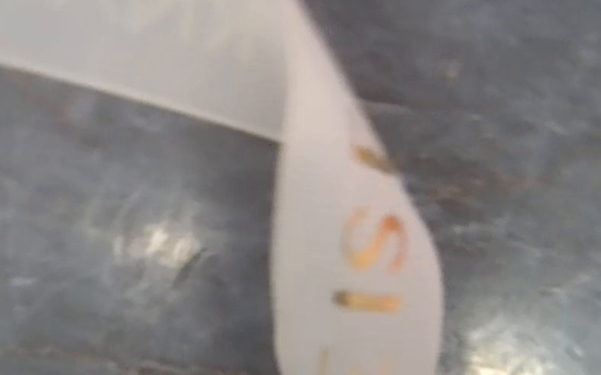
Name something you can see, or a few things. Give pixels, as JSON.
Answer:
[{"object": "cream ribbon", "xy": [353, 280]}]

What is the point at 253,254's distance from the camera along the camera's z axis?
0.263 ft

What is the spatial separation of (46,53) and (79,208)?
2.1 cm

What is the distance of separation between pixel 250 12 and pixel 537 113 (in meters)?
0.041

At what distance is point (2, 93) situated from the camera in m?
0.075

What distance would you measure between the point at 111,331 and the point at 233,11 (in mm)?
52

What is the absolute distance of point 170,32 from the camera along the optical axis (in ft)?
0.232

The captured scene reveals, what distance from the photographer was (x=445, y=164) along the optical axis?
7.4 cm

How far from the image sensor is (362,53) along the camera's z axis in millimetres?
71

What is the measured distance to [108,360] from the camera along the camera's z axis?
0.087 metres

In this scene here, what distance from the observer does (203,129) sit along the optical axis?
75 millimetres

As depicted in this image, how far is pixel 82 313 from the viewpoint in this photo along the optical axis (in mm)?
85

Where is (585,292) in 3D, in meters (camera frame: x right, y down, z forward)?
(0.045, 0.016, 0.079)

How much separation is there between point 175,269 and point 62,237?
0.018 m

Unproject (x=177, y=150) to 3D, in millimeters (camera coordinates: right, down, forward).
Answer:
(-18, -5, 76)
